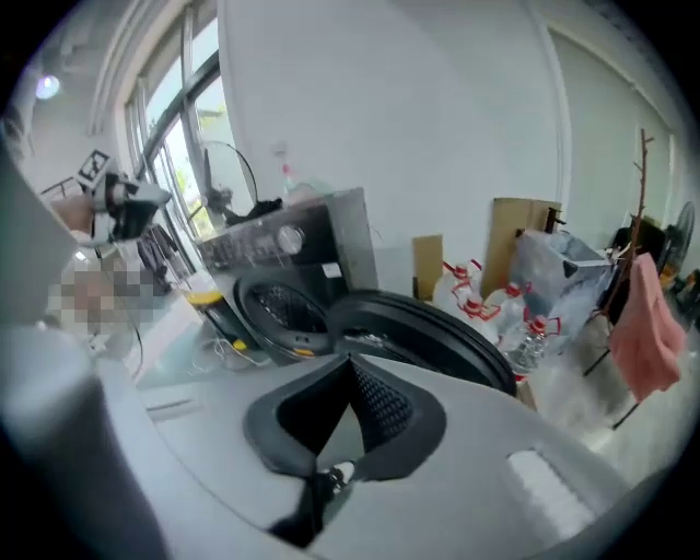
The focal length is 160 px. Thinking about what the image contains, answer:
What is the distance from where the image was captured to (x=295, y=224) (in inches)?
14.20

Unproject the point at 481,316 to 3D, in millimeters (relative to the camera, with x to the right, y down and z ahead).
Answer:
(471, 145, 496)

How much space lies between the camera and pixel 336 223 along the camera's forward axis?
1.200ft

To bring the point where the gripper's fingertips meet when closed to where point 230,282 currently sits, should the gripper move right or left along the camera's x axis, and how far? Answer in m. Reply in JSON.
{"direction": "left", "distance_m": 0.447}

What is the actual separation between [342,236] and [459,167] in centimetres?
89.7

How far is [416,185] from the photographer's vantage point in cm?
86.3

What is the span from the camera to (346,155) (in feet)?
2.81

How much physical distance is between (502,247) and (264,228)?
136.8 cm

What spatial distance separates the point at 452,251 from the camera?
3.313 ft

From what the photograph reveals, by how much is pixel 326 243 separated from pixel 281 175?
0.99m

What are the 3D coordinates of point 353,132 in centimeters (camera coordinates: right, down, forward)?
(1.7, -82.8, 77.5)

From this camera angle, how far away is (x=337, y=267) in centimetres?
39.9

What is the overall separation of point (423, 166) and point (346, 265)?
2.710 ft

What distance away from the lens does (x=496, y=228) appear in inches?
33.49

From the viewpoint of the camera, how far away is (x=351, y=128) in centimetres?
76.2

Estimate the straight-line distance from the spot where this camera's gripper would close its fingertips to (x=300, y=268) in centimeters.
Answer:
34.5

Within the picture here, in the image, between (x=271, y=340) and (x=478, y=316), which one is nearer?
(x=478, y=316)

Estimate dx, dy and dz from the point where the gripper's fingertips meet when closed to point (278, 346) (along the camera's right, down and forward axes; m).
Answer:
(-0.341, 0.281, 0.615)

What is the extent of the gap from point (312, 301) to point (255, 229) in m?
0.26

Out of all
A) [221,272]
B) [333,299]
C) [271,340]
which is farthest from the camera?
[271,340]

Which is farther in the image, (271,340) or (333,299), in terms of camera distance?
(271,340)

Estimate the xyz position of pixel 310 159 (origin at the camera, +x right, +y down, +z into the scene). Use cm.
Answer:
(-26.0, -74.8, 90.8)

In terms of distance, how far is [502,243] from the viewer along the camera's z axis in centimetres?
88.3

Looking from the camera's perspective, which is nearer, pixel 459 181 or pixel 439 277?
pixel 459 181

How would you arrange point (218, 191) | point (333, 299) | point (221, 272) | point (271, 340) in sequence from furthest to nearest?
1. point (218, 191)
2. point (271, 340)
3. point (221, 272)
4. point (333, 299)

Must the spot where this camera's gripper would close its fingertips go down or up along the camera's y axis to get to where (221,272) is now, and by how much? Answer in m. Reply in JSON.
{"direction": "up", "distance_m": 0.067}

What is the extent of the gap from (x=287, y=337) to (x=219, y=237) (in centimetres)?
49.0
